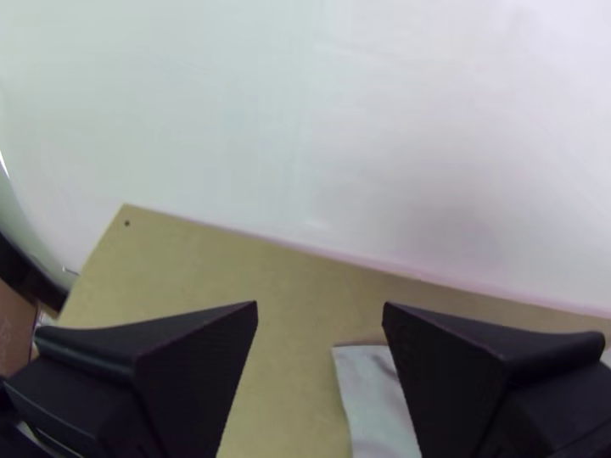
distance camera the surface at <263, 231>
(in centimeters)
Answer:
It's roughly 32.3 cm from the lens.
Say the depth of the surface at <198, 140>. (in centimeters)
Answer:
Looks like 24.7 cm.
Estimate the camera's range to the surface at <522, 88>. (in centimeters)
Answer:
Estimated at 15.9 cm.
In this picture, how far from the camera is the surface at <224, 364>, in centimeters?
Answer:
About 7.5 cm.
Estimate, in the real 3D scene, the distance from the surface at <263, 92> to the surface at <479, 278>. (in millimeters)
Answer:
Around 325 mm, point to point.
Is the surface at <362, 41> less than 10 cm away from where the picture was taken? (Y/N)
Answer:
N.
